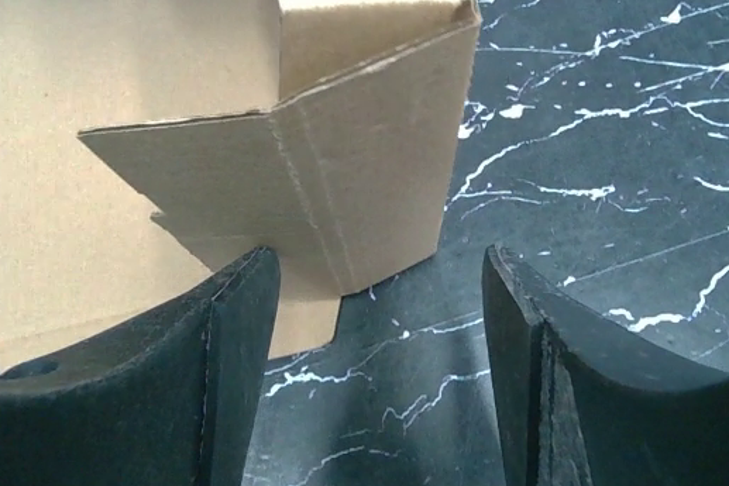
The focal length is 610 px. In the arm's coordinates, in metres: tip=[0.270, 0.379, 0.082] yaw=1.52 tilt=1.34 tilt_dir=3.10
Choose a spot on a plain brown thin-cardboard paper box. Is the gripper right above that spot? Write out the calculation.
Plain brown thin-cardboard paper box: at (198, 31)
Where the gripper would land: (394, 326)
Gap right in the image ≈ -0.084 m
Gap up in the image ≈ 0.128 m
Image right, in the arm's axes = (cos(yaw), sin(yaw)) = (cos(1.52), sin(1.52)) = (0.051, 0.999)
Image up, in the arm's axes = (-sin(yaw), cos(yaw)) = (-0.999, 0.051)
Move = gap right × image right + gap up × image up = -0.084 × (0.051, 0.999) + 0.128 × (-0.999, 0.051) = (-0.132, -0.077) m
Goal = tip + move = (0.270, 0.379) + (-0.132, -0.077) = (0.138, 0.302) m
Length of the move = √((-0.132)² + (-0.077)²) = 0.153 m
Lined up (within 0.02 m)? 0.153 ≥ 0.02, so no
